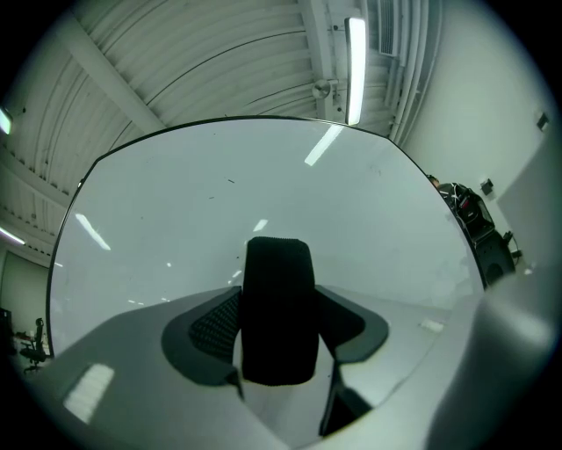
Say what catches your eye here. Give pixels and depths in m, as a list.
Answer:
- black eraser (277, 308): 0.083 m

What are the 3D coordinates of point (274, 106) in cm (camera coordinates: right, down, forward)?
(-6.8, -123.4, 112.4)

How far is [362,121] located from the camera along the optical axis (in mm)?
1491

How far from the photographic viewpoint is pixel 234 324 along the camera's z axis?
3.04 inches

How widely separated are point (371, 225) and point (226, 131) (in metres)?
0.32

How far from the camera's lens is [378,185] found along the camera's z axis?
228mm

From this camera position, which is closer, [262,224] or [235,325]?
[235,325]

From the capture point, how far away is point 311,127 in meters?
0.31

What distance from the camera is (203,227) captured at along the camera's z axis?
0.13 m

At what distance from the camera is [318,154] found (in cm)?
23.6

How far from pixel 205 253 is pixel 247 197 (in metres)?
0.08

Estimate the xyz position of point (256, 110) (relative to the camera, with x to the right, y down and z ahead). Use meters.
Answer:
(-0.248, -1.176, 1.110)

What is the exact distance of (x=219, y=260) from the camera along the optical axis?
4.54 inches

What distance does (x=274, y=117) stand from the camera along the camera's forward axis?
0.987 ft

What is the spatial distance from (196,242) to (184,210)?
0.04m

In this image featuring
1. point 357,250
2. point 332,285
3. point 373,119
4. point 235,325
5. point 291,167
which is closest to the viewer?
point 235,325

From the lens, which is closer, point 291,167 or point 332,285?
point 332,285

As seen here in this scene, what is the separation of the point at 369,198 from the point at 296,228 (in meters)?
0.15
